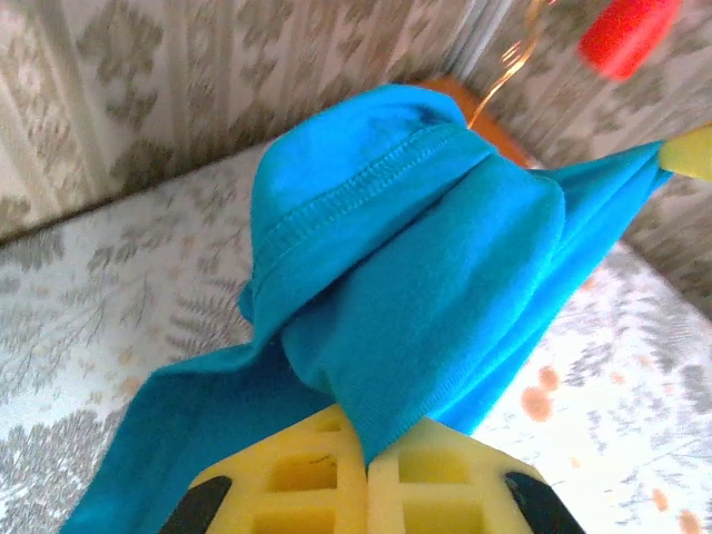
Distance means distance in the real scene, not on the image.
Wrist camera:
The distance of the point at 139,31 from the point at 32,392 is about 11.8 inches.
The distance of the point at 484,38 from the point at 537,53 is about 3.7 inches.
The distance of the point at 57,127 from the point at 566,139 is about 27.5 inches.
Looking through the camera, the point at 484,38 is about 28.4 inches away.
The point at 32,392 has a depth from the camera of 13.4 inches.
